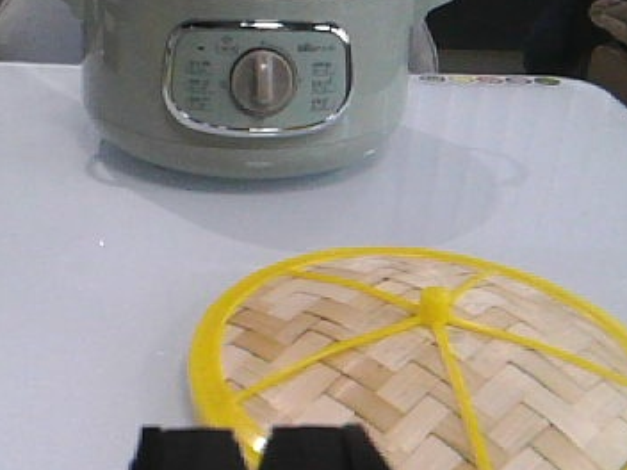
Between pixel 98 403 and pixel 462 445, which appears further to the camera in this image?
pixel 98 403

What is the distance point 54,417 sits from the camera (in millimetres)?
382

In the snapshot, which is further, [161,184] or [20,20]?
[20,20]

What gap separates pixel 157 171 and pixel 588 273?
0.988 ft

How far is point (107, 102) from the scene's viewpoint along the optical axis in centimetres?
60.0

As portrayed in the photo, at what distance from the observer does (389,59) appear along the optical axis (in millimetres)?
611

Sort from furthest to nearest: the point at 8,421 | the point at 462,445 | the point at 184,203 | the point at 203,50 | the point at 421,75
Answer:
1. the point at 421,75
2. the point at 184,203
3. the point at 203,50
4. the point at 8,421
5. the point at 462,445

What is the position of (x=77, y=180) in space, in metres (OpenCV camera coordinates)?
(-0.167, -0.039, 0.610)

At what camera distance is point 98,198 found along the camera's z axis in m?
0.589

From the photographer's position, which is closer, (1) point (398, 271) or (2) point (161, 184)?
(1) point (398, 271)

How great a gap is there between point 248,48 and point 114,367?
0.228m

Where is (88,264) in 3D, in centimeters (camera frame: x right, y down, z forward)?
(-13.2, 1.7, 50.6)

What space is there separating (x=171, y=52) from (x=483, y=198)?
0.795 feet

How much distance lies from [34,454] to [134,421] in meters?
0.046

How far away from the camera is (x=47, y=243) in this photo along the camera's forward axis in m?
0.527

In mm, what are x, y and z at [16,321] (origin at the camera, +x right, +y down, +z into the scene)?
(-155, 45, 447)

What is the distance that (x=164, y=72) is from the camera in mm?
559

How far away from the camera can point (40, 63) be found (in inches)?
36.19

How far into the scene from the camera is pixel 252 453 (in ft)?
1.110

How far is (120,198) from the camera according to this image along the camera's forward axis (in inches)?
23.28

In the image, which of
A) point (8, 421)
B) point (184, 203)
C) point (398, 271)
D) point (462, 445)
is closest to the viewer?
point (462, 445)

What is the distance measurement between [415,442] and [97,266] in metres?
0.239

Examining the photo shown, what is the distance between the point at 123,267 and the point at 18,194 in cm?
12.7
